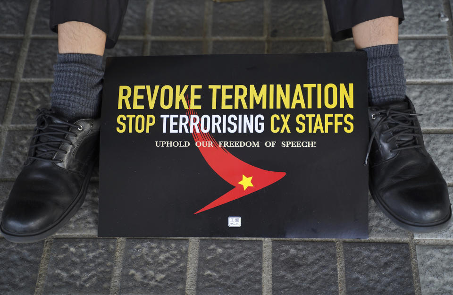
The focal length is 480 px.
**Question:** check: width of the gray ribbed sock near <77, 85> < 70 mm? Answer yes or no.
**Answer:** No.

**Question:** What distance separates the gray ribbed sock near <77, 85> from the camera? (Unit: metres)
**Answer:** Roughly 0.729 m.

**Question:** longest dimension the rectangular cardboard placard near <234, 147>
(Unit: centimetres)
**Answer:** 40.8 cm, roughly.

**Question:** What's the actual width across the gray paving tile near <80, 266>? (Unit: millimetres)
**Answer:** Best guess: 91 mm.

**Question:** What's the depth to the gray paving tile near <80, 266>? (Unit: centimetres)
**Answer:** It's 74.2 cm away.

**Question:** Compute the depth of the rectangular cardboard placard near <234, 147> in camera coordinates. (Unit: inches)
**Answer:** Approximately 28.8 in.

